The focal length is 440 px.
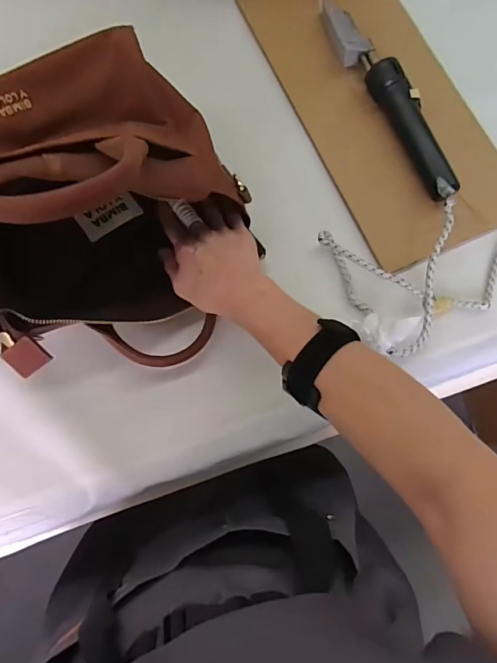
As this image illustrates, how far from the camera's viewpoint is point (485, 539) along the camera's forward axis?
213mm

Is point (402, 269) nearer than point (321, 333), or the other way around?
point (321, 333)

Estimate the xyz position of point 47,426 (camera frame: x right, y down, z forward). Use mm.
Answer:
(-182, 86, 409)

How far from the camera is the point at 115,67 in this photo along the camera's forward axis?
14.62 inches

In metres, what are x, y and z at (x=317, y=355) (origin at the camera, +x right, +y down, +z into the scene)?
(0.048, 0.016, 0.305)

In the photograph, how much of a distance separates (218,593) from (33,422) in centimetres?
22.2

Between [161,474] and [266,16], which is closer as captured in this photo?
[161,474]

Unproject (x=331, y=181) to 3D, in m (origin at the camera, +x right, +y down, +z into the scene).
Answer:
(0.090, -0.163, 0.473)

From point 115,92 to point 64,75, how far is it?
1.64 inches

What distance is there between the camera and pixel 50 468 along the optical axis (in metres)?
0.408

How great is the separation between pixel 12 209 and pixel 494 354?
46.1cm

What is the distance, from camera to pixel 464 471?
229 mm

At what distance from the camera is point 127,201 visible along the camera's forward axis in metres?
0.443

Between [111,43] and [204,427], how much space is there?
34.5 centimetres

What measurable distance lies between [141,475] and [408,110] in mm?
458

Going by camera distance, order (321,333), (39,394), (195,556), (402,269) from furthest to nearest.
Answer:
(402,269)
(39,394)
(195,556)
(321,333)

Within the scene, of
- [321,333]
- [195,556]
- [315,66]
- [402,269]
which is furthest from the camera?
[315,66]

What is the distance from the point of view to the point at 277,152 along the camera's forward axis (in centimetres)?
50.0

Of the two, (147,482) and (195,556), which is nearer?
(195,556)

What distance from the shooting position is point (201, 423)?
1.374 ft

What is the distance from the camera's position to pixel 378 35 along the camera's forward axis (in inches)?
19.25

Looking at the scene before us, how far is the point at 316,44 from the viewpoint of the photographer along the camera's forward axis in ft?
1.664

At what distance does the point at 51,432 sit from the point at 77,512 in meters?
0.074
